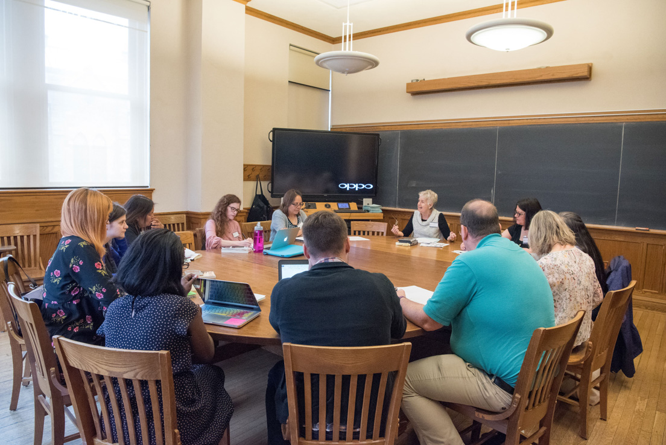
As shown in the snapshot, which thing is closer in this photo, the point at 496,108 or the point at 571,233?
the point at 571,233

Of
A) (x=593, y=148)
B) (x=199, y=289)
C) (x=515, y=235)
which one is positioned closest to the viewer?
(x=199, y=289)

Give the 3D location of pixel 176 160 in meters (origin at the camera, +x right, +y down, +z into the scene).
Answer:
(-1.82, -0.71, 5.20)

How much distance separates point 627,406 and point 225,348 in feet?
8.03

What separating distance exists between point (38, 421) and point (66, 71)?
344cm

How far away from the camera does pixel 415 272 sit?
2.85 m

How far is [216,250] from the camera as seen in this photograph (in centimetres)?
357

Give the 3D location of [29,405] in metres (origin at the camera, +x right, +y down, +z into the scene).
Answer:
(-1.73, 1.04, 2.55)

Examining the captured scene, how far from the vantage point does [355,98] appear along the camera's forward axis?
6.84 meters

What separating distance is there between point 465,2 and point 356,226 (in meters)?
3.02

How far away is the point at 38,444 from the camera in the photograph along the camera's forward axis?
2064mm

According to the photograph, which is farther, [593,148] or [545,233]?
[593,148]

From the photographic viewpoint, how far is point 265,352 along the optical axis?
134 inches

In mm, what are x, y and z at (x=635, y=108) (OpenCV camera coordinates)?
(3139, -1177, 4648)

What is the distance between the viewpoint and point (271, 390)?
1.81 m

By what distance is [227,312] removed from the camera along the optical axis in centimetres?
199

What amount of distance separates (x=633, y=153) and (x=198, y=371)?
4.86 metres

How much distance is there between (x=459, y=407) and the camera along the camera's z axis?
1860mm

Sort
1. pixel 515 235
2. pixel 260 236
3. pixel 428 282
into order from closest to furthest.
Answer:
1. pixel 428 282
2. pixel 260 236
3. pixel 515 235

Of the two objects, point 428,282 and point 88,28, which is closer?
point 428,282

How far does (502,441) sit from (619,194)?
11.9 feet

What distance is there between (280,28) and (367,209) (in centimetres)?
280

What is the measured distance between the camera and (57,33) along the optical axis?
4.18 metres
